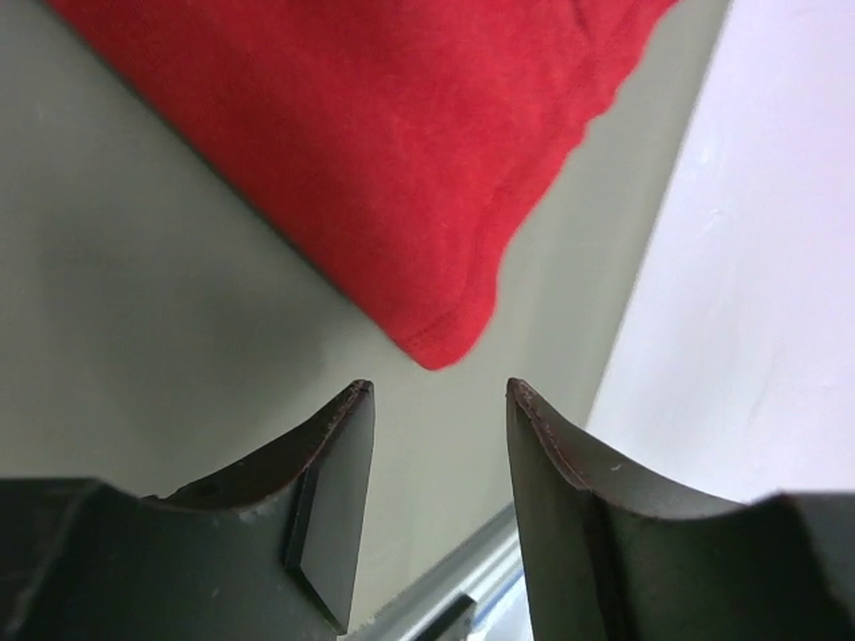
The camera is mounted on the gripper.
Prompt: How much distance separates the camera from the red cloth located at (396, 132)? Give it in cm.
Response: Approx. 13.8 centimeters.

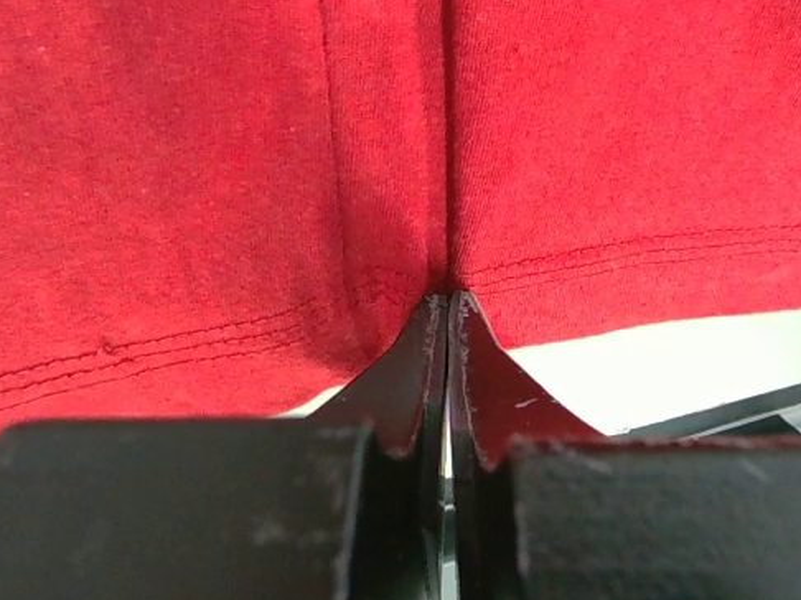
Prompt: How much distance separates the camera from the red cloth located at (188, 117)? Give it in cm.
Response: Approx. 10.6 centimeters.

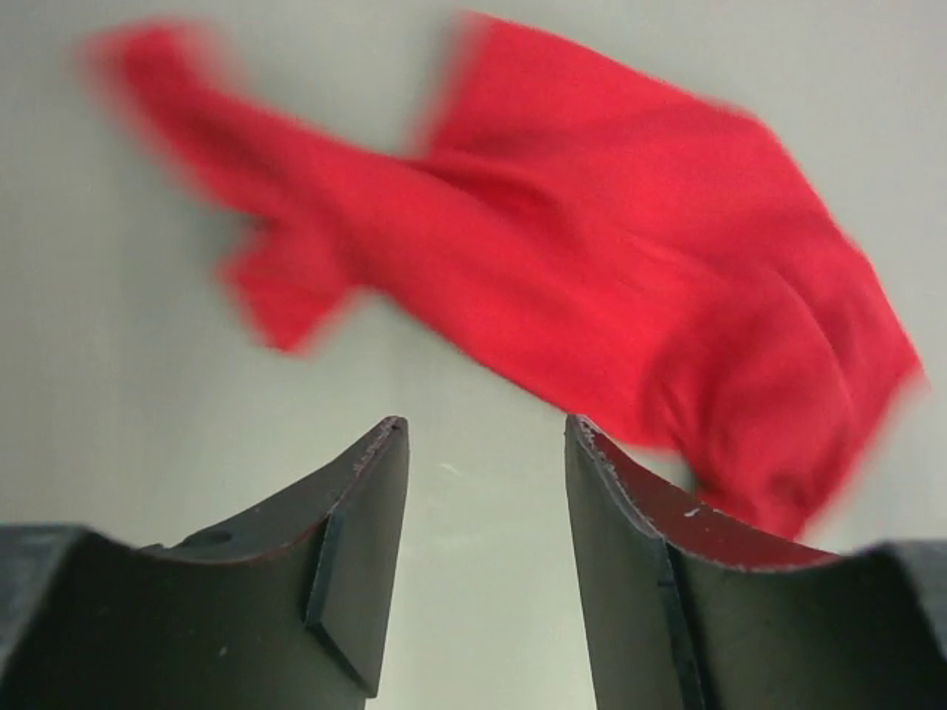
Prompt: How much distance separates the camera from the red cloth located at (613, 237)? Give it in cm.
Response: Approx. 33.2 centimeters.

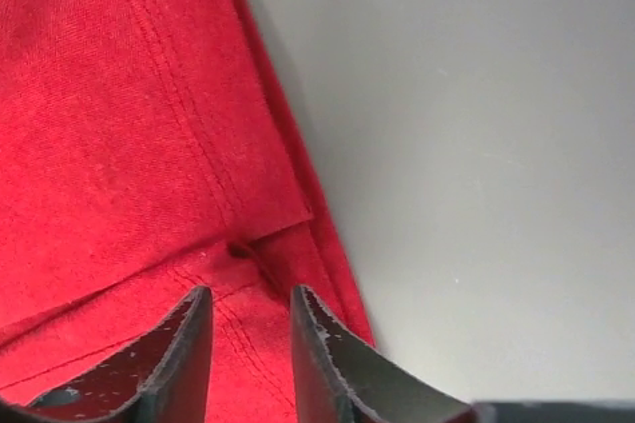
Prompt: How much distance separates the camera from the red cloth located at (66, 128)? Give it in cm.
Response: Approx. 15.5 centimeters.

